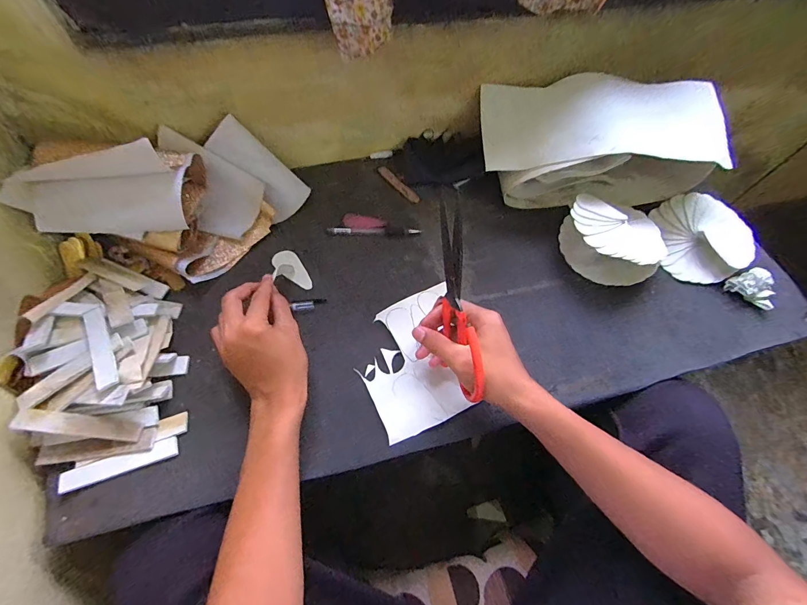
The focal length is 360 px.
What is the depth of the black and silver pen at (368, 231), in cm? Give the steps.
Opposite edges: (326, 231), (421, 231)
Physical span across the view ≈ 14.0 cm
Span in pixels = 421 − 326 = 95 px
Depth = focal length × physical span ÷ span in pixels = 360 × 14.0 ÷ 95 = 53.1 cm
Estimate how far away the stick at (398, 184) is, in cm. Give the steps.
Opposite edges: (378, 167), (418, 202)
Physical span across the view ≈ 8.6 cm
Span in pixels = √((418 − 378)² + (202 − 167)²) = 53 px
Depth = focal length × physical span ÷ span in pixels = 360 × 8.6 ÷ 53 = 58.4 cm
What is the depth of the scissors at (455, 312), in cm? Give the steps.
Opposite edges: (442, 193), (472, 403)
Physical span across the view ≈ 21.0 cm
Span in pixels = √((472 − 442)² + (403 − 193)²) = 212 px
Depth = focal length × physical span ÷ span in pixels = 360 × 21.0 ÷ 212 = 35.7 cm
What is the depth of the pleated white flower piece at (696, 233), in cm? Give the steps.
Opposite edges: (649, 213), (756, 256)
Physical span across the view ≈ 17.3 cm
Span in pixels = √((756 − 649)² + (256 − 213)²) = 115 px
Depth = focal length × physical span ÷ span in pixels = 360 × 17.3 ÷ 115 = 54.2 cm
